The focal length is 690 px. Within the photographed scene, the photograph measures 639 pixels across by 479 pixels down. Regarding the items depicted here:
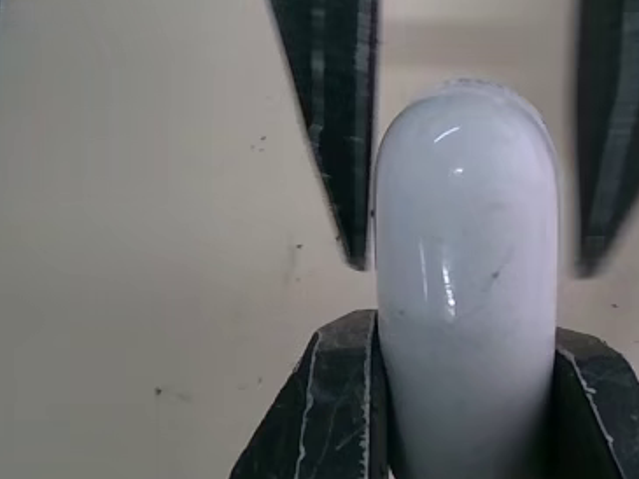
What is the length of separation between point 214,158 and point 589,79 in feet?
0.285

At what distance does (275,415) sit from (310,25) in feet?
0.159

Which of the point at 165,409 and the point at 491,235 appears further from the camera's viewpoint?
the point at 165,409

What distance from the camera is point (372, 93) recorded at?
0.087 meters

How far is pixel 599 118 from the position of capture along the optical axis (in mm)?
86

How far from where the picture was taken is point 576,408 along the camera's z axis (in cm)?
6.9

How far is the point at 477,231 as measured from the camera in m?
0.071

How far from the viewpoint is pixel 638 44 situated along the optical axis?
0.273 feet

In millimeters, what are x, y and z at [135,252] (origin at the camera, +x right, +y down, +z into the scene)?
(-38, 3, 149)

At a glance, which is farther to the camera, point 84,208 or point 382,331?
point 84,208

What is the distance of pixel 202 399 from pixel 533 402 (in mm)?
80

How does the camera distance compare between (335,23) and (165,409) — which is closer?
(335,23)

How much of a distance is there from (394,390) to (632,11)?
0.184 feet

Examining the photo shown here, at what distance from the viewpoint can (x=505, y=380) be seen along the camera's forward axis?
0.234ft

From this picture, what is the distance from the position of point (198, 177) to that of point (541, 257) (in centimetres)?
9.6

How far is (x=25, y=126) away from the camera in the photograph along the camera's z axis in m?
0.162

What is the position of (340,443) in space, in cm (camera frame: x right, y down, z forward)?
(0.2, 1.9, 6.4)

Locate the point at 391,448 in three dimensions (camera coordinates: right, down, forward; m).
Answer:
(0.008, 0.024, 0.078)

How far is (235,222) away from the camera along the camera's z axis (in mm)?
149

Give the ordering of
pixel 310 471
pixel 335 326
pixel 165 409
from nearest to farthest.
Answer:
pixel 310 471 < pixel 335 326 < pixel 165 409

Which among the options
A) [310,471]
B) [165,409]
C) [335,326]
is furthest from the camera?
[165,409]

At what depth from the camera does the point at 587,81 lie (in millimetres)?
92
